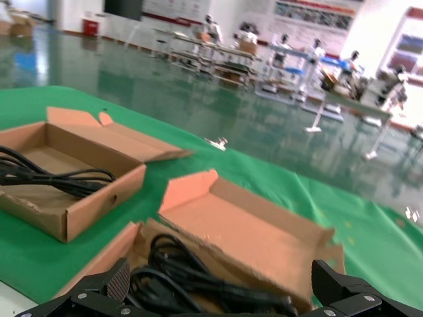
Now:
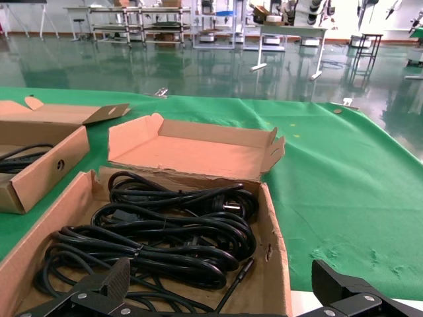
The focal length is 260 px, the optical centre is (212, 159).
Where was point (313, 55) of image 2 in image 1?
[371, 133]
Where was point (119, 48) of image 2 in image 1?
[187, 74]
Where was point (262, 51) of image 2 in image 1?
[321, 115]
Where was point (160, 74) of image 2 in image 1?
[215, 107]
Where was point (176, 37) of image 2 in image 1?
[241, 79]
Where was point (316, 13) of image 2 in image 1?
[386, 96]
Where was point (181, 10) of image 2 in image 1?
[253, 57]
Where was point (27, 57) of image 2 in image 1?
[107, 60]
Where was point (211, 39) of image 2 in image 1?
[273, 90]
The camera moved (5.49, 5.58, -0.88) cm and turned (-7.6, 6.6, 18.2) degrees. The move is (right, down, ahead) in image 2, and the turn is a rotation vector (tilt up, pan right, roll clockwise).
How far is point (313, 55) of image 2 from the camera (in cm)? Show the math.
Same point in image 1: (371, 133)
Lens distortion: small
Without the rotation = (371, 133) rotated by (7.6, -6.6, -18.2) degrees = (317, 58)
Disparity in x = 317 - 313 = 4 px, too small to triangulate
Depth: about 390.4 cm
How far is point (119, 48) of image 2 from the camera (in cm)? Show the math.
Same point in image 1: (187, 74)
Lens distortion: small
Without the rotation = (187, 74) rotated by (7.6, -6.6, -18.2) degrees = (121, 50)
Disparity in x = 121 - 119 = 2 px, too small to triangulate
Depth: about 451.5 cm
